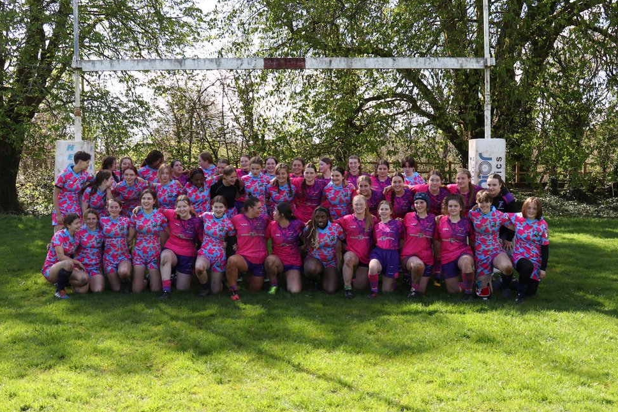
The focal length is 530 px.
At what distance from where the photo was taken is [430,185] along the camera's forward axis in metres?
6.36

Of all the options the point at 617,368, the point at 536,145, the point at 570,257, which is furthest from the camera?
the point at 536,145

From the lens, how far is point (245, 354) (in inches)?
165

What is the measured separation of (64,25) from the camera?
11.5 meters

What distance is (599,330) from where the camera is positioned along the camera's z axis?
4.73m

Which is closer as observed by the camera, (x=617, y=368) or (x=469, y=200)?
(x=617, y=368)

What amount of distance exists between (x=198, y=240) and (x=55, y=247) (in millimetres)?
1536

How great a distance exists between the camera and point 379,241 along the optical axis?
600 cm

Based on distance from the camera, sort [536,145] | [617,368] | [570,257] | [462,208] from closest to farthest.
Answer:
[617,368] → [462,208] → [570,257] → [536,145]

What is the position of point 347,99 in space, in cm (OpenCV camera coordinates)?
(89, -242, 1212)

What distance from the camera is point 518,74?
11.5 meters

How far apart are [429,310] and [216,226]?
2.46 meters

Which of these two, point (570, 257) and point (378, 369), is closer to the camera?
point (378, 369)

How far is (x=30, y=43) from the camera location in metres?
11.5

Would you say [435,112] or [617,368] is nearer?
[617,368]

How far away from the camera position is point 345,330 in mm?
4777

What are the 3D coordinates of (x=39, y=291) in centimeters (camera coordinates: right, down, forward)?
(-310, 98, 615)

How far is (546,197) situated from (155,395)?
42.1 feet

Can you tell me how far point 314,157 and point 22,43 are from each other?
267 inches

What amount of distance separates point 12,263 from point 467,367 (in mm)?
6454

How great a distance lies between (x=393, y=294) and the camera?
19.5 feet

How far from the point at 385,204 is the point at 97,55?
9317 mm

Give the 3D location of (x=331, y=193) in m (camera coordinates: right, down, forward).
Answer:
(0.28, -0.15, 6.56)
